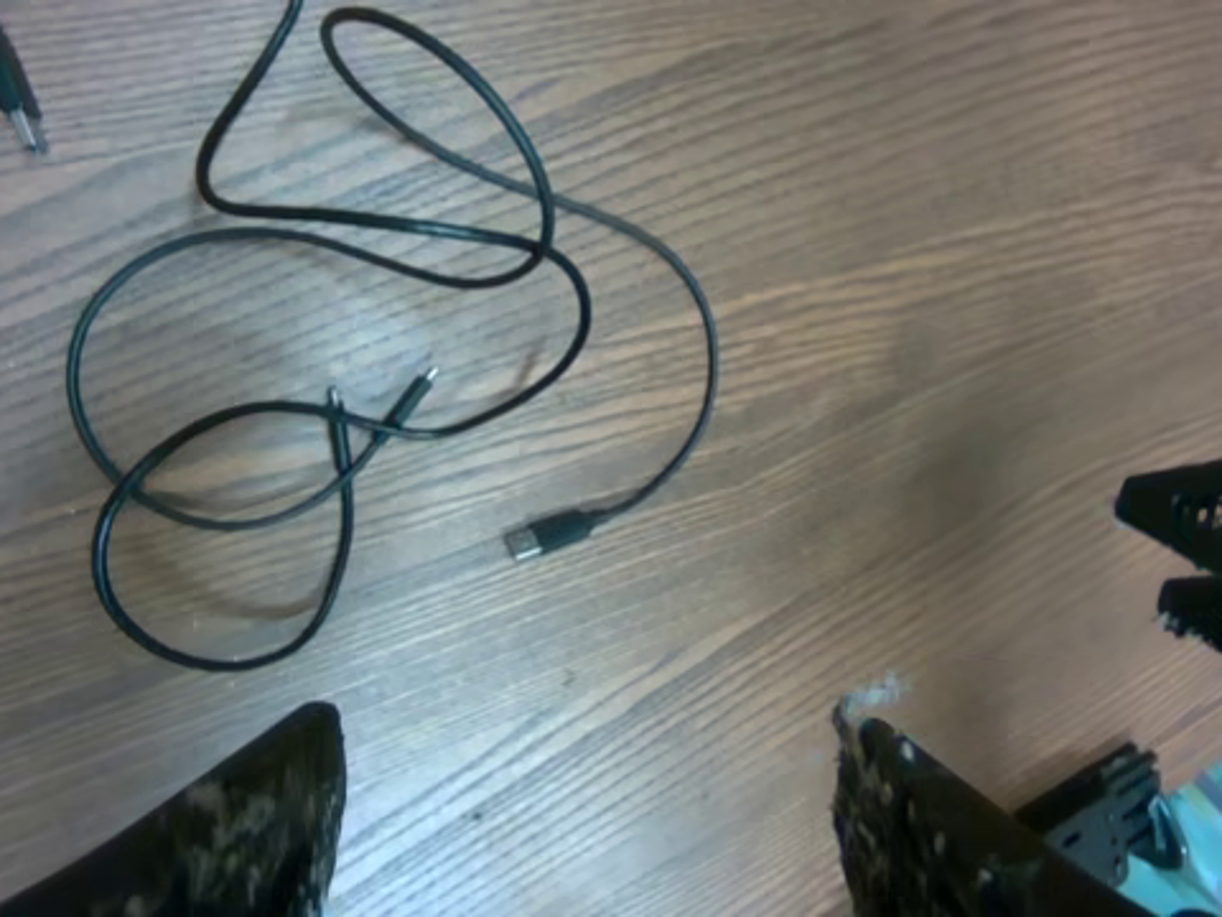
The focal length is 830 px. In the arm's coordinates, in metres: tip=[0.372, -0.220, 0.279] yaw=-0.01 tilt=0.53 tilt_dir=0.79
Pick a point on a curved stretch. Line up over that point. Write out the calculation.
Curved stretch: pixel (388, 429)
Spot straight below the gripper: (349, 485)
Offset right in the image ≈ 0.016 m
Offset up in the image ≈ 0.024 m
Image right, in the arm's axes = (cos(yaw), sin(yaw)) = (cos(-0.01), sin(-0.01)) = (1.000, -0.010)
Image up, in the arm's axes = (-sin(yaw), cos(yaw)) = (0.010, 1.000)
Move = offset right × image right + offset up × image up = 0.016 × (1.000, -0.010) + 0.024 × (0.010, 1.000) = (0.016, 0.024) m
Target = tip + move = (0.372, -0.220) + (0.016, 0.024) = (0.388, -0.196) m
Length of the move = √(0.016² + 0.024²) = 0.029 m
Lined up before the move (within 0.02 m)? 0.029 ≥ 0.02, so no
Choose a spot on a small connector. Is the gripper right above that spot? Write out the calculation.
Small connector: pixel (558, 531)
Spot straight below the gripper: (349, 485)
Offset right in the image ≈ 0.095 m
Offset up in the image ≈ -0.025 m
Image right, in the arm's axes = (cos(yaw), sin(yaw)) = (cos(-0.01), sin(-0.01)) = (1.000, -0.010)
Image up, in the arm's axes = (-sin(yaw), cos(yaw)) = (0.010, 1.000)
Move = offset right × image right + offset up × image up = 0.095 × (1.000, -0.010) + (-0.025) × (0.010, 1.000) = (0.095, -0.026) m
Target = tip + move = (0.372, -0.220) + (0.095, -0.026) = (0.467, -0.246) m
Length of the move = √(0.095² + (-0.026)²) = 0.098 m
Lined up (within 0.02 m)? 0.098 ≥ 0.02, so no
